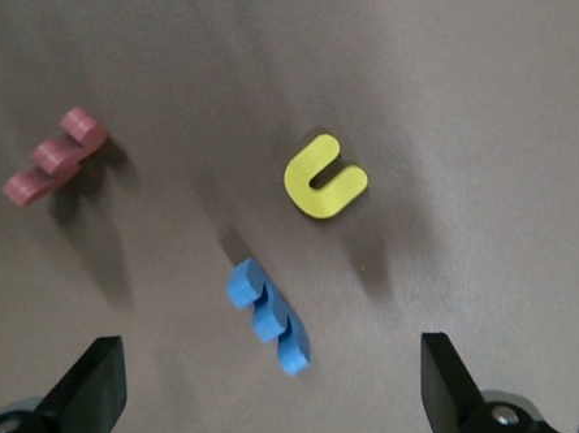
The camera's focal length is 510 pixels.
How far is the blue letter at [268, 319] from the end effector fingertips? 0.011m
